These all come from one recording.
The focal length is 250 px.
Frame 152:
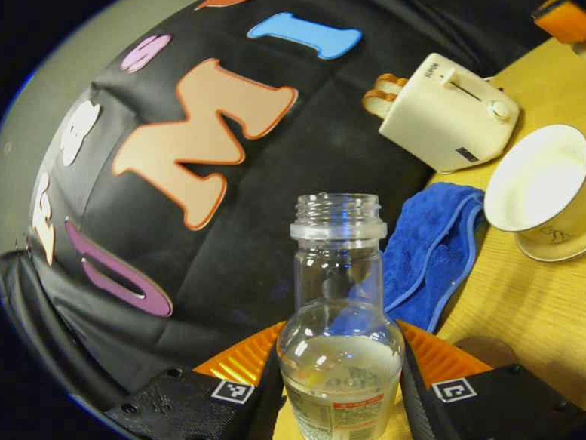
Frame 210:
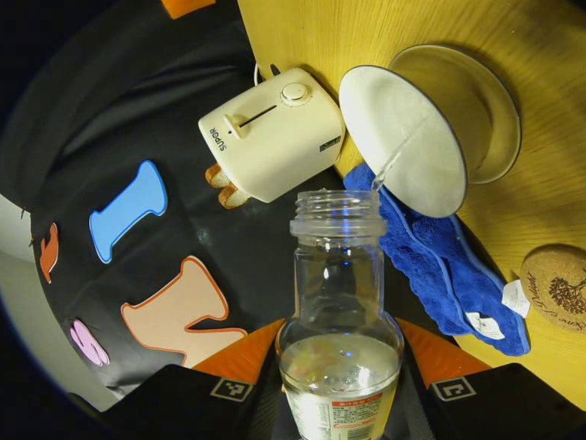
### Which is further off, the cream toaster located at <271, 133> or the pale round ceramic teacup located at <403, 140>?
the cream toaster

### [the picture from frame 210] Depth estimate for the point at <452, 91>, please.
approximately 0.072 m

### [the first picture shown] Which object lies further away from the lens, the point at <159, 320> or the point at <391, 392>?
the point at <159, 320>

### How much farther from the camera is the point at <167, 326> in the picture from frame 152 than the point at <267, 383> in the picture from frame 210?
0.412 m

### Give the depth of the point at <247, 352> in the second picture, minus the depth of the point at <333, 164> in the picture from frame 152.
-0.330 m

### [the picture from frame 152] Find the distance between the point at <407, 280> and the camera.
approximately 0.252 m

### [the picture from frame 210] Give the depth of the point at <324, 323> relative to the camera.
approximately 0.089 m

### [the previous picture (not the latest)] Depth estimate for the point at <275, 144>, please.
approximately 0.429 m

